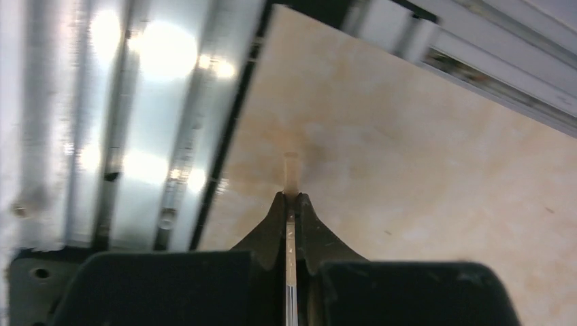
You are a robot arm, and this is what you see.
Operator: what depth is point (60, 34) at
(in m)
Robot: about 0.110 m
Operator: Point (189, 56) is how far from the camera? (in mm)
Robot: about 123 mm
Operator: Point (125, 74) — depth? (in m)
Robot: about 0.122 m
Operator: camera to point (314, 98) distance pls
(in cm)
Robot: about 14.1 cm
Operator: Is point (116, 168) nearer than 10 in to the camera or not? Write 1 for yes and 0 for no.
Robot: 1
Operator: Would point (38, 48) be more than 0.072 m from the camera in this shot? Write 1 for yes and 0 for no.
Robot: 1
